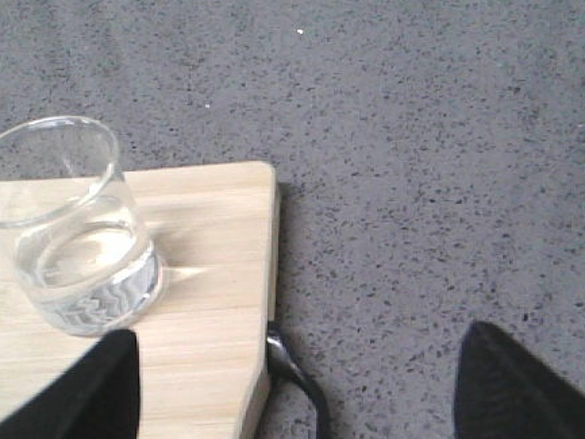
Operator: Range to pixel <372, 92>? I need it in inches. Don't use digits.
Robot: thirteen inches
Operator: Range to pixel <188, 289>? I need it in inches. Don't use digits.
Robot: nine inches
Operator: Range to pixel <418, 386>? I need it in inches. Don't use digits.
Robot: nine inches
Operator: Range to pixel <164, 158>? I need it in inches. Don't use digits.
Robot: thirteen inches
Operator: Range to pixel <312, 49>? I need it in inches. Don't use digits.
Robot: fifteen inches
